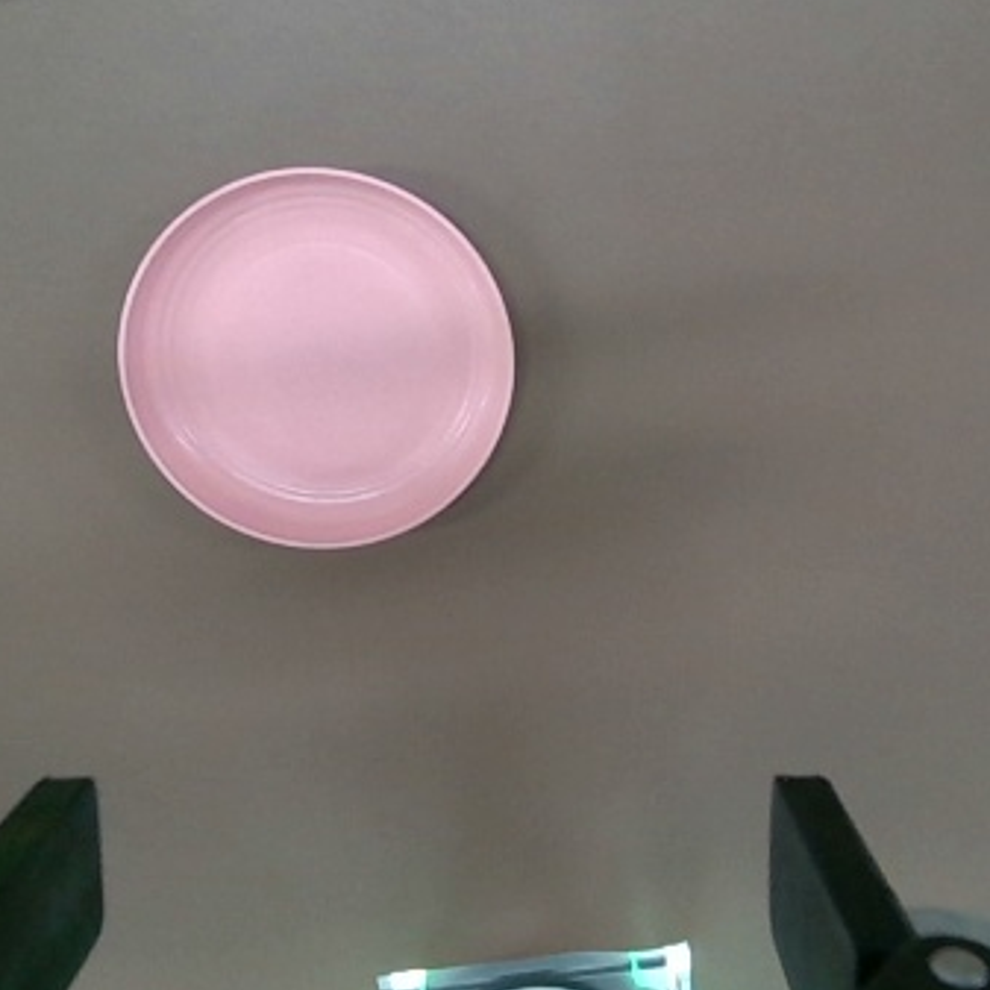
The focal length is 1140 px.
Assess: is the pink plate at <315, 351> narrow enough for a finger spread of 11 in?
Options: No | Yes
Yes

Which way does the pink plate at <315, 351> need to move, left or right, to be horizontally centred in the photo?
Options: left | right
right

